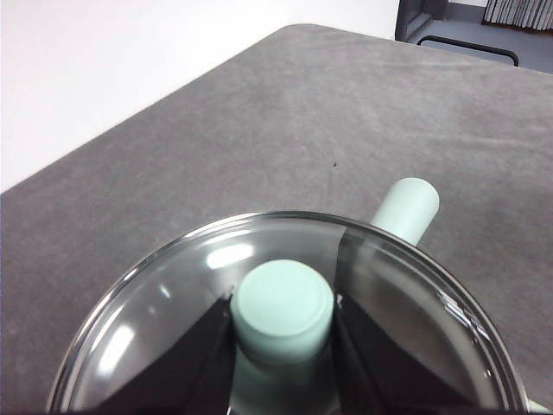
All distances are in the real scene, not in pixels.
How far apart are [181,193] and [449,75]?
1.480 ft

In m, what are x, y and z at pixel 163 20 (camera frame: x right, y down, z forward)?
(-0.161, -0.253, 0.531)

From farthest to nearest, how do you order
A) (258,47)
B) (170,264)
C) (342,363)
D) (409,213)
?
(258,47) > (409,213) > (170,264) > (342,363)

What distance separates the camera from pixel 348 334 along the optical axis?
0.093 m

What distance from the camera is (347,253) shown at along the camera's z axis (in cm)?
18.9

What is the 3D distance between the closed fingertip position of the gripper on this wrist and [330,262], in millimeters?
72

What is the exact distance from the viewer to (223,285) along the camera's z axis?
183 mm

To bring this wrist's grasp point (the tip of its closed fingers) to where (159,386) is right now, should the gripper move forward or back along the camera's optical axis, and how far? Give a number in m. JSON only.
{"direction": "back", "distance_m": 0.050}

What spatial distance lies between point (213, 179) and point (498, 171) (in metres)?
0.320

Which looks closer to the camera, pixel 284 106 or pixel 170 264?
pixel 170 264

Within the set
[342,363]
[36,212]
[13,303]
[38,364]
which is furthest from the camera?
[36,212]

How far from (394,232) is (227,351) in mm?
142

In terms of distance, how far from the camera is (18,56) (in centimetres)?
40.1

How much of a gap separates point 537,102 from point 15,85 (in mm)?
647

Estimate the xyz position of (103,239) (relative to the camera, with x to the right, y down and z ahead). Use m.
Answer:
(-0.174, 0.030, 0.383)

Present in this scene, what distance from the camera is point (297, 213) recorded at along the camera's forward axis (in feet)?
0.653

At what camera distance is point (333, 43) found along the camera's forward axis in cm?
70.5

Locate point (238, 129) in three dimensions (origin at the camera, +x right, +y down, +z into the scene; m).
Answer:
(-0.058, -0.104, 0.516)

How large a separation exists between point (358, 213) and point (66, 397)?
1.008 ft

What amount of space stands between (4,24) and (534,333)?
545mm

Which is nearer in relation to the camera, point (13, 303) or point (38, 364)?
point (38, 364)

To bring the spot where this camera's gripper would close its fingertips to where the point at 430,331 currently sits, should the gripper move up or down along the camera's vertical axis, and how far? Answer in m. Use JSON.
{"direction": "down", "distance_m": 0.021}

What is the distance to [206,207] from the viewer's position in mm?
411

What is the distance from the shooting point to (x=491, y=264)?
0.352 metres

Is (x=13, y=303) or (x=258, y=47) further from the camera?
(x=258, y=47)

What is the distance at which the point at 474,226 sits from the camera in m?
0.384

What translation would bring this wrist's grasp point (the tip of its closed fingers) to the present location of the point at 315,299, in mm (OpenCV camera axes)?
(8, -4, -12)
